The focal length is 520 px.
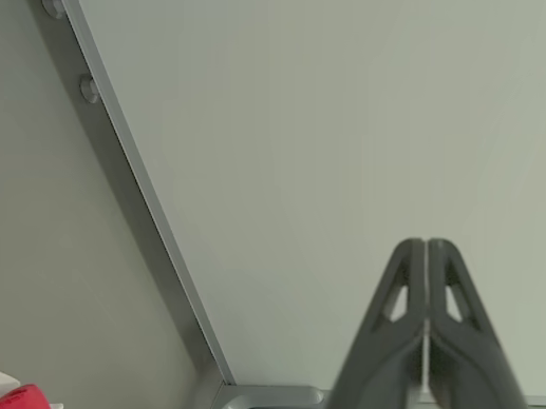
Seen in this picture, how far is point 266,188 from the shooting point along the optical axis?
716mm

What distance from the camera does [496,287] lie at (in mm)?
684

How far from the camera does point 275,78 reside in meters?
0.62

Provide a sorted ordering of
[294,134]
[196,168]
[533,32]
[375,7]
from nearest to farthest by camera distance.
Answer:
1. [533,32]
2. [375,7]
3. [294,134]
4. [196,168]

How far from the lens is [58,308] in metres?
0.73

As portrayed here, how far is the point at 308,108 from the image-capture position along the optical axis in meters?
0.63

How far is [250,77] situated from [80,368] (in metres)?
0.45

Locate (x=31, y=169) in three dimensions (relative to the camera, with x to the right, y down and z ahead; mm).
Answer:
(-278, -41, 699)

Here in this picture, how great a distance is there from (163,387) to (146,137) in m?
0.44

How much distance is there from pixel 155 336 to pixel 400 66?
603 mm

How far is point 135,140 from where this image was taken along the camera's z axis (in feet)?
2.42

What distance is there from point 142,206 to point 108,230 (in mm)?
86

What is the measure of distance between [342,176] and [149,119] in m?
0.25

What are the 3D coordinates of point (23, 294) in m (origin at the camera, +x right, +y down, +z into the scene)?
(-0.282, 0.106, 0.681)

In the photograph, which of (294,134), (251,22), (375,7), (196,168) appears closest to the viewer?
(375,7)

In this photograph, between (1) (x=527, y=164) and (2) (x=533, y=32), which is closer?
(2) (x=533, y=32)

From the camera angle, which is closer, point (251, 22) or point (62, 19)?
point (251, 22)

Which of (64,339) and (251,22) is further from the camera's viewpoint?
(64,339)

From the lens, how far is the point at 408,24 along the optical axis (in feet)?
1.76

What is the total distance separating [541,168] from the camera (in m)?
0.56

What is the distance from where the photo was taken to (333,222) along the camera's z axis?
0.71 metres

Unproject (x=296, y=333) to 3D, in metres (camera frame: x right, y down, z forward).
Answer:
(0.040, 0.214, 0.866)

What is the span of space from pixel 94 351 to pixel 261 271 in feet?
0.81
